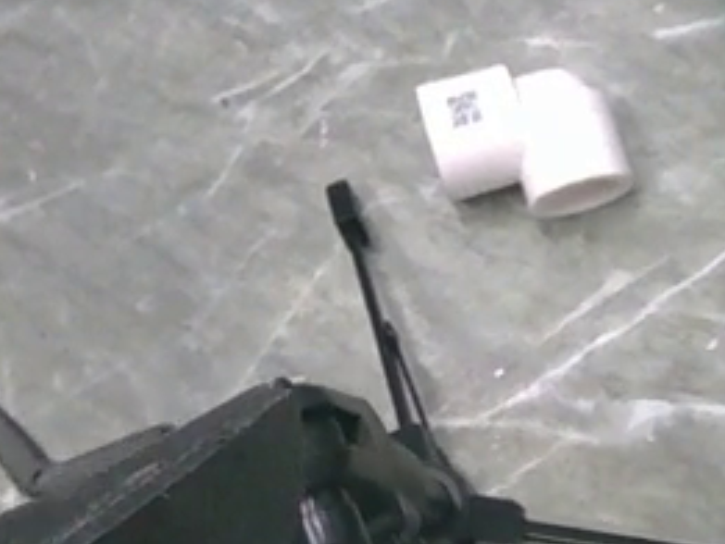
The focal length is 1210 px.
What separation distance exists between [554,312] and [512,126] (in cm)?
6.1

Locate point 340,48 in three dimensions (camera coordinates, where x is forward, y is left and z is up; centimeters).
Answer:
(42.0, 0.6, 7.6)

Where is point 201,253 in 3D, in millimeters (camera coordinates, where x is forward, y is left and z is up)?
(409, 49, 6)

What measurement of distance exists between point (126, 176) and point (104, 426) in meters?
0.082

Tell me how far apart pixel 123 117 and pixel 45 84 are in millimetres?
30

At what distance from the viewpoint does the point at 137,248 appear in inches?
16.31

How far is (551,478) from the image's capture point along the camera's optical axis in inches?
14.37

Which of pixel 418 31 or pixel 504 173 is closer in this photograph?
pixel 504 173

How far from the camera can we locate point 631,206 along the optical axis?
1.258ft

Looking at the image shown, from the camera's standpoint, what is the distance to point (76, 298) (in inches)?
16.30

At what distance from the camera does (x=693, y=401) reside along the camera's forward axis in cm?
36.2

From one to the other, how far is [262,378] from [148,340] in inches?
1.54

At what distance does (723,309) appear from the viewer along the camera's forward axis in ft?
1.205

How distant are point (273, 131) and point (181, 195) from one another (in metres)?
0.036

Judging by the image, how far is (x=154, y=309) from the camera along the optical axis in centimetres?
40.7

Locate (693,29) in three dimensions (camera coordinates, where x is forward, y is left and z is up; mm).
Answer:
(396, -111, 83)

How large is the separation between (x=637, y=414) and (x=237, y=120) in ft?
0.542

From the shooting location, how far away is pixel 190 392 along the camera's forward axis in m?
0.397

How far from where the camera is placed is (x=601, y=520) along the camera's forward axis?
35.8 centimetres
